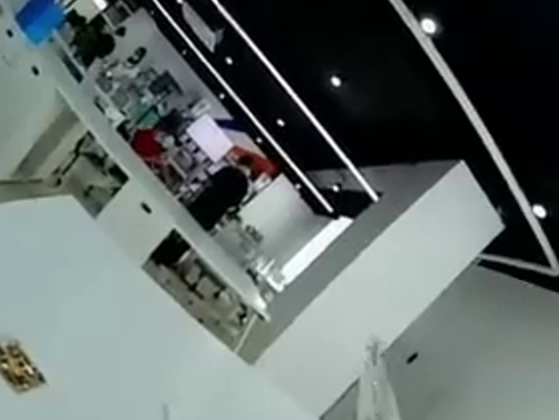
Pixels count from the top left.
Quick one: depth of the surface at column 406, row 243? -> 305.2 cm
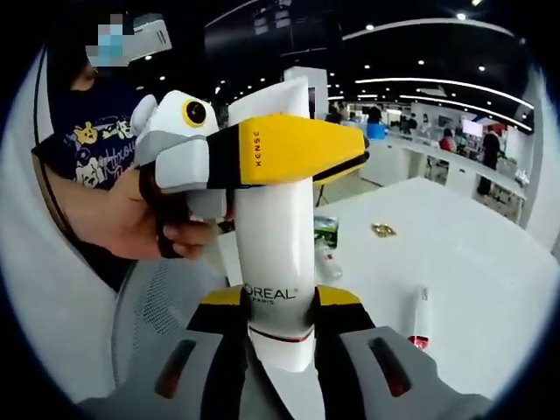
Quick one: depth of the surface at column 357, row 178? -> 313.6 cm
